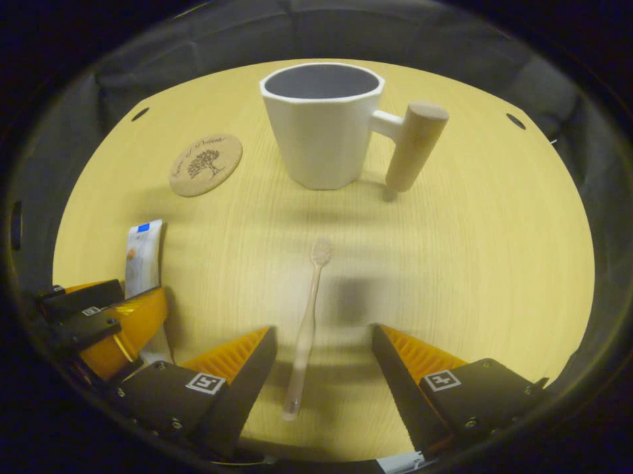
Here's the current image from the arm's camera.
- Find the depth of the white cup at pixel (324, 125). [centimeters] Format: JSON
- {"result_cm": 10.9}
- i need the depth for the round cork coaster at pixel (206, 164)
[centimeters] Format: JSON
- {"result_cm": 20.7}
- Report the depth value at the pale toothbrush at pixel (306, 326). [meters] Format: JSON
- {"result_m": 0.148}
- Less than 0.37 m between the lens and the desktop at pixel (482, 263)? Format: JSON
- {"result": true}
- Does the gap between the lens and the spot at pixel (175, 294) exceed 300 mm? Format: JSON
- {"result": false}
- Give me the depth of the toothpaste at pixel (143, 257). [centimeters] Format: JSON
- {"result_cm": 16.7}
